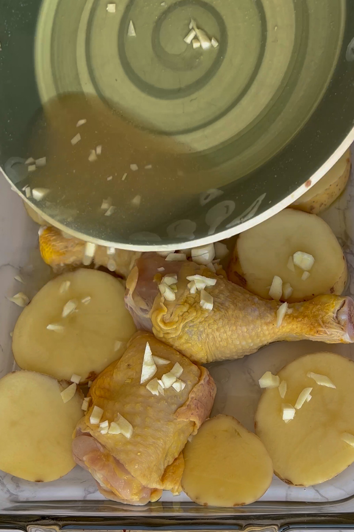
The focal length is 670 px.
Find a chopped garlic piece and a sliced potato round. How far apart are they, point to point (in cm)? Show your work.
Chopped garlic piece: at (148, 365), depth: about 34.9 cm
Sliced potato round: at (75, 329), depth: about 38.4 cm
Gap in the image plane: about 4.6 cm
Depth gap = 38.4 - 34.9 = 3.5 cm
Distance = sqrt(gap in the image plane^2 + depth gap^2) = sqrt(4.6^2 + 3.5^2) = 5.8 cm
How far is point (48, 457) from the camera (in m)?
0.364
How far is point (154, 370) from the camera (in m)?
0.350
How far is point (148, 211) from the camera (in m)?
0.332
